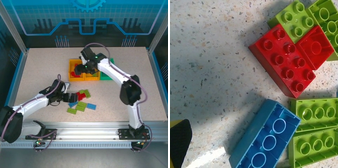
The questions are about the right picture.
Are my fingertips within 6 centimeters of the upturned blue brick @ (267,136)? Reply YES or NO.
YES
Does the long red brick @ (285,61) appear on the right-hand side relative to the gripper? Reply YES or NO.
YES
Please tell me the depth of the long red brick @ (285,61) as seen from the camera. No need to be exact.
14 centimeters
